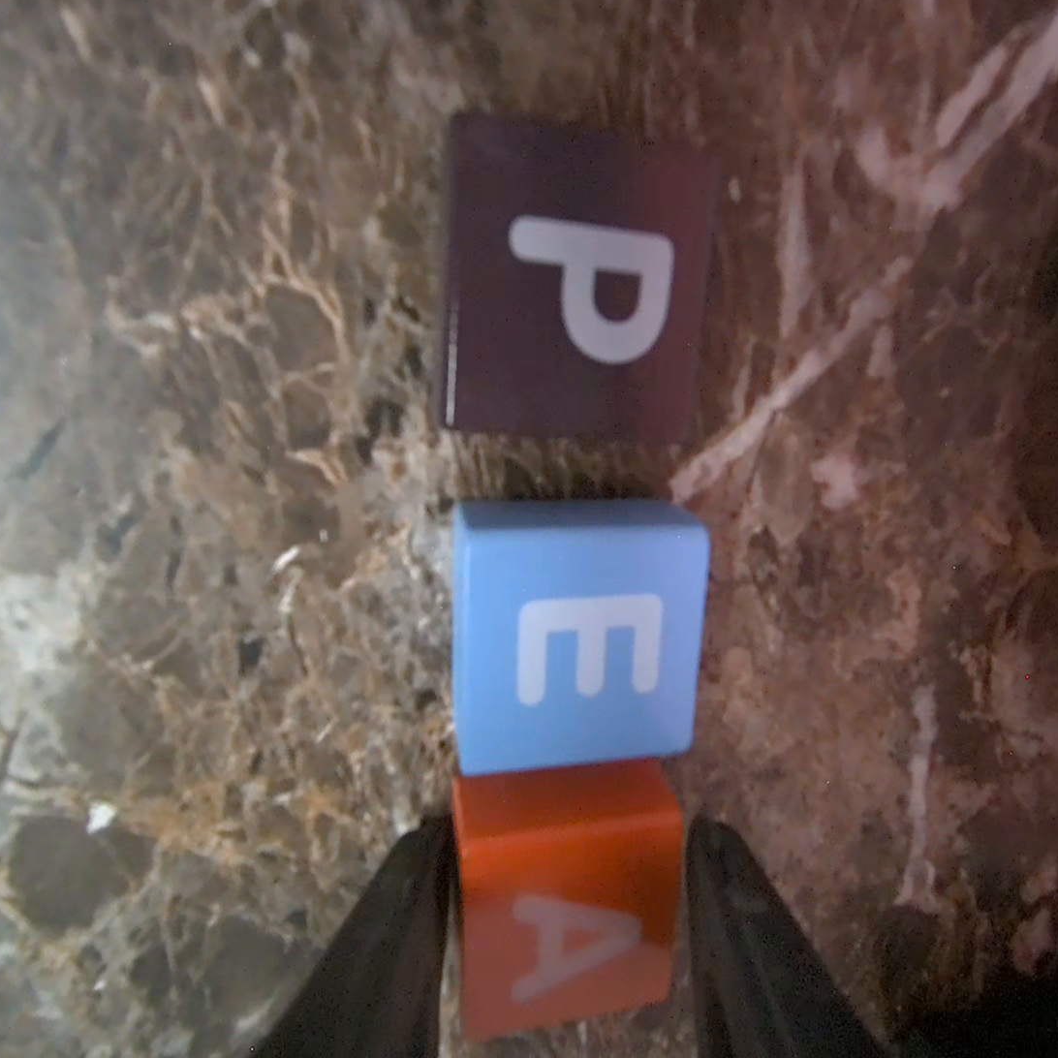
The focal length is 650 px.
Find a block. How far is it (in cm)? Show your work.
Position in the image: (582, 579)
Edge pixels: (452, 637), (700, 637)
Size in the image = 700 - 452 = 248 px
True size ≈ 3.1 cm
Distance from the camera = focal length * true size / size in the image = 650 * 3.1 / 248 = 8.1 cm
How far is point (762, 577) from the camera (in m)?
0.101
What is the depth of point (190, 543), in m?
0.081
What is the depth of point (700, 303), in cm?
7.4
